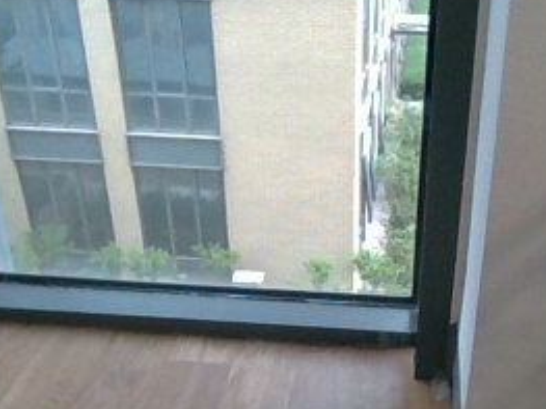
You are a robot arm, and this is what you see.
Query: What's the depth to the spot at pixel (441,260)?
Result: 1.11 m
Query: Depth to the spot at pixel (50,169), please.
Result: 1.40 m
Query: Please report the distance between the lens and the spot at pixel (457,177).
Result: 1.06 m
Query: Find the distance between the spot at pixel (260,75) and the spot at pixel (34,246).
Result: 0.52 m
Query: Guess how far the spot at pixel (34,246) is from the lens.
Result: 1.47 m
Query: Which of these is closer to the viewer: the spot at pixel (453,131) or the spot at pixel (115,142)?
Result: the spot at pixel (453,131)
